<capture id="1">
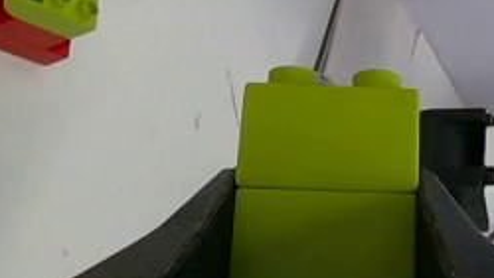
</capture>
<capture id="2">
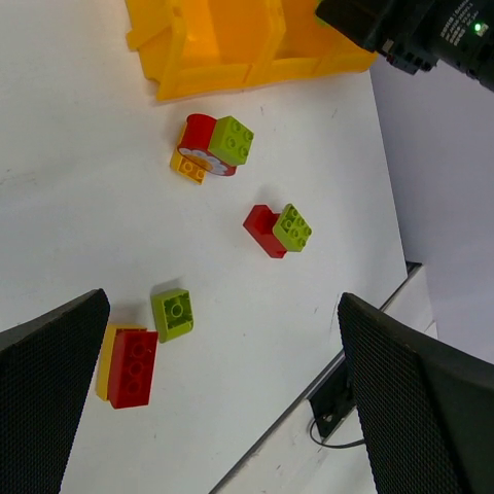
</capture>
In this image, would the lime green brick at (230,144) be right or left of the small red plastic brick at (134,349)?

Right

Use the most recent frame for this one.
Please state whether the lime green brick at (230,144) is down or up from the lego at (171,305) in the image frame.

Up

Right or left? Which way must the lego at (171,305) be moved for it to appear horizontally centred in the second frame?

Right

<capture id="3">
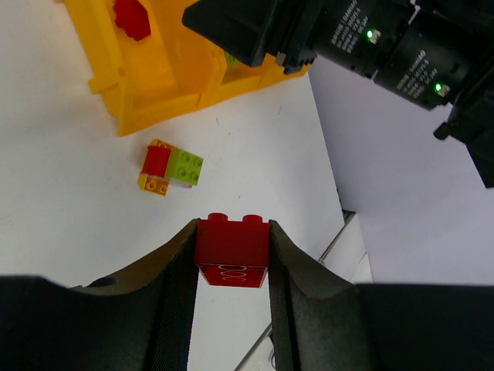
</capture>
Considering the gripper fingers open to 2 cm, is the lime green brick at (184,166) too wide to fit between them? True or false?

True

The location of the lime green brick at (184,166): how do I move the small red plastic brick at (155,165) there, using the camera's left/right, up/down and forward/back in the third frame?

3.2 cm right, 0.1 cm down and 0.4 cm back

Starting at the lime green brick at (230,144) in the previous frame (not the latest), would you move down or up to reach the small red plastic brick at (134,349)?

Down

